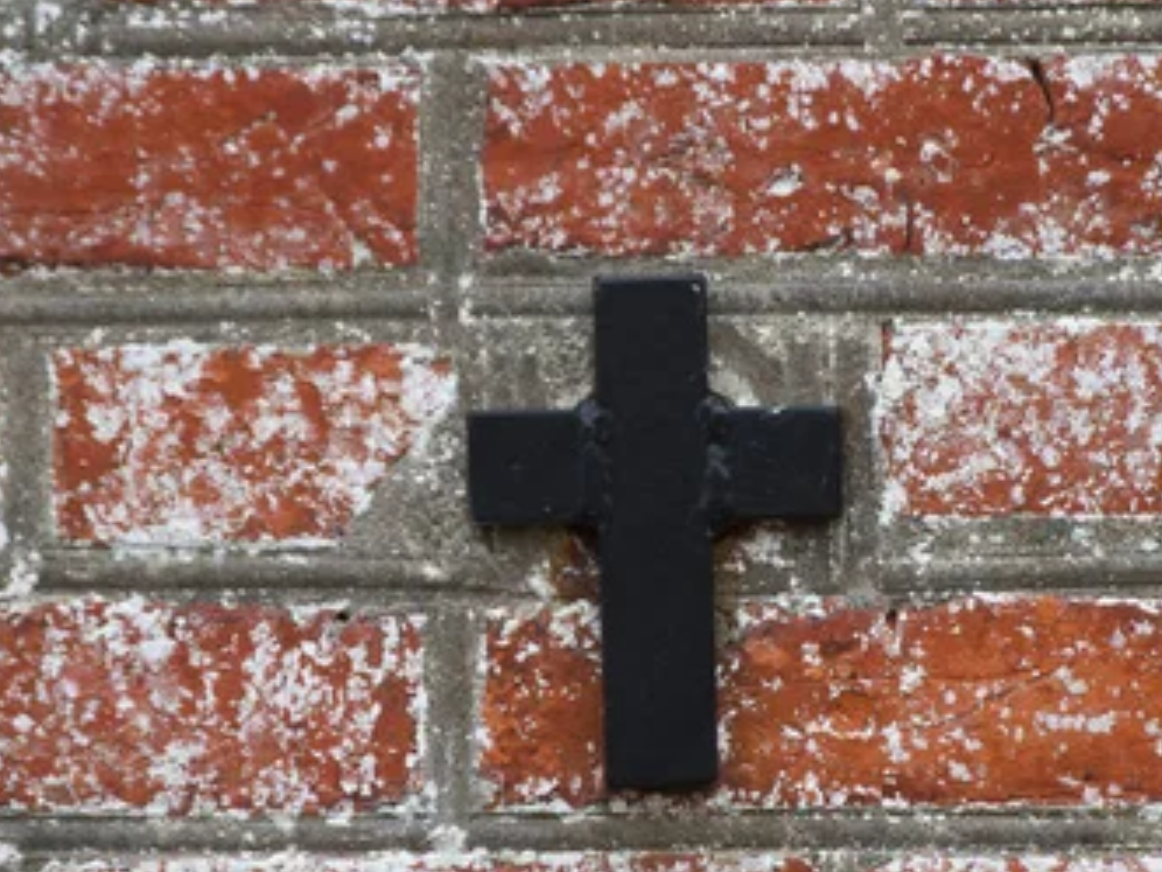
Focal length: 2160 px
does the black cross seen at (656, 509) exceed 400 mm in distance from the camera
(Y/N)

Y.

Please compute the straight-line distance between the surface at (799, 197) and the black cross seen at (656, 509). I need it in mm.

91

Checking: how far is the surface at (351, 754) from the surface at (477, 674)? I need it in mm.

40

